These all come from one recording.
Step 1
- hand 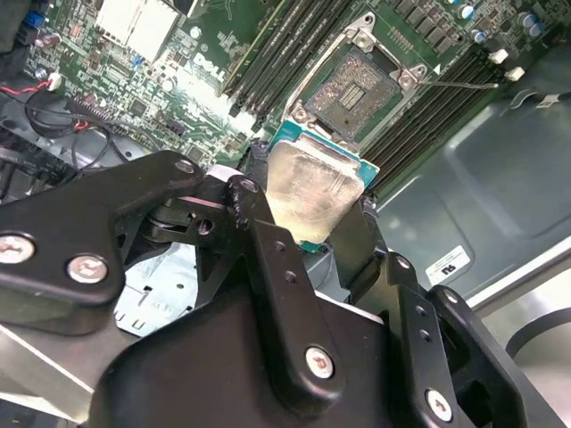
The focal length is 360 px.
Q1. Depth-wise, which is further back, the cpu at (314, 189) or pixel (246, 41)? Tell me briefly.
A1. Pixel (246, 41), I'd say.

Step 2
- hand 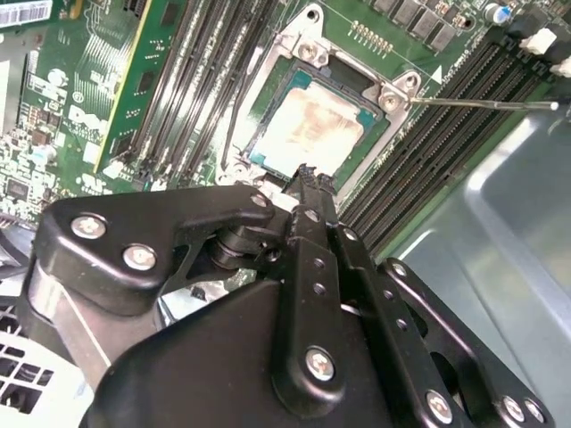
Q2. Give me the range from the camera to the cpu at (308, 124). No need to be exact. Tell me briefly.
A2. Looks like 7 inches.

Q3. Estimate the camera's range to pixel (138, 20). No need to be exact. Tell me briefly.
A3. 6 inches.

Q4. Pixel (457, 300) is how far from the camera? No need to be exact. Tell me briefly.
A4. About 7 inches.

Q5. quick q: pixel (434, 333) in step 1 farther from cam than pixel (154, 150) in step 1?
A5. no

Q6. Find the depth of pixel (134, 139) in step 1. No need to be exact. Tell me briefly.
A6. It's roughly 12 inches from the lens.

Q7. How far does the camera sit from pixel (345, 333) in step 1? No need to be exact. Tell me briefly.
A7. Looks like 3 inches.

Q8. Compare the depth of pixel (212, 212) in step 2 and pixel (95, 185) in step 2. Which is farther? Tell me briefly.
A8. Pixel (95, 185) in step 2 is deeper.

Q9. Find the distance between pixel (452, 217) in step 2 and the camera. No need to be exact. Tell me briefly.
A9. I'd say 8 inches.

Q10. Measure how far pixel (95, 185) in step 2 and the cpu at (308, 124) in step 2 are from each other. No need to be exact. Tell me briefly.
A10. Estimated: 5 inches.

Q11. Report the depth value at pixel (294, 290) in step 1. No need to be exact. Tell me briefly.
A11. Close to 3 inches.

